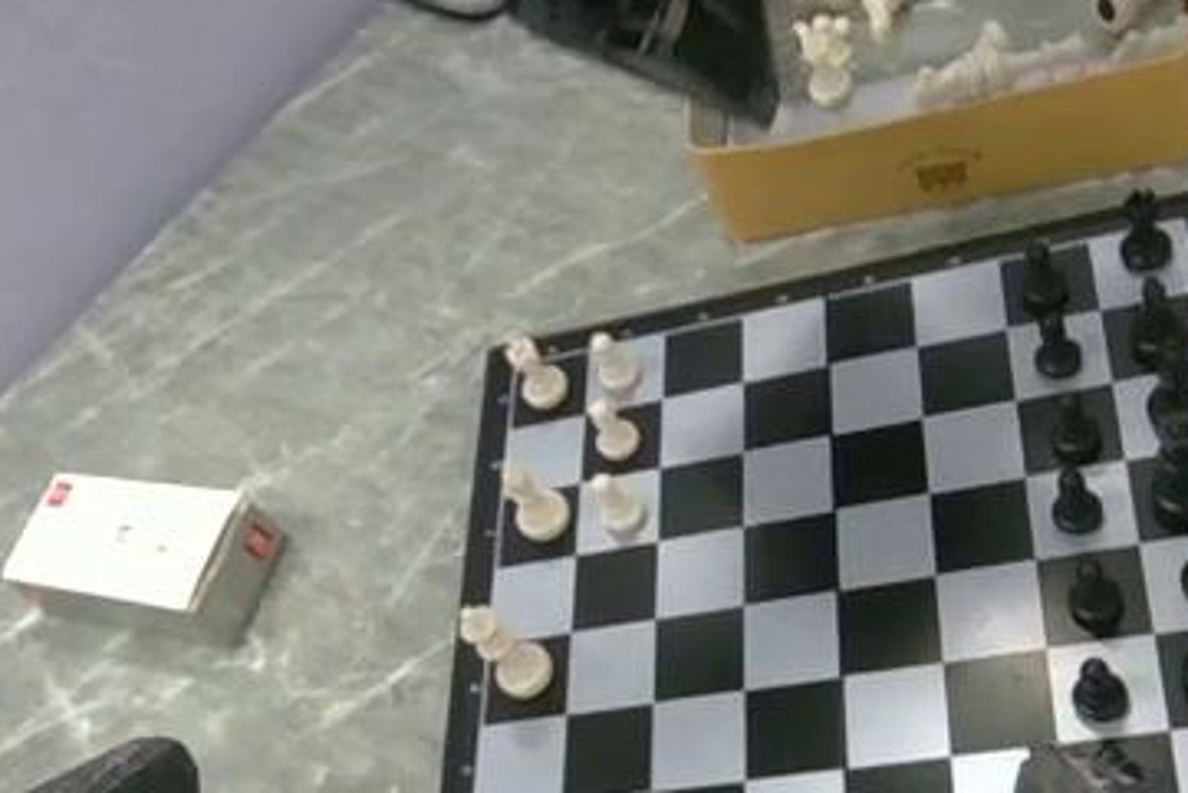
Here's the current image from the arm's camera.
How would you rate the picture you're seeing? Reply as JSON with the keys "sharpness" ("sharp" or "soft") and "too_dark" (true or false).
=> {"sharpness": "soft", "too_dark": false}
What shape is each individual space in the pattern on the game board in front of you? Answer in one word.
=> Square
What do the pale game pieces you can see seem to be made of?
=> Off-white plastic
How wide should I open the fingers to get around the small white box near <149, 554>?
=> 6.1 cm
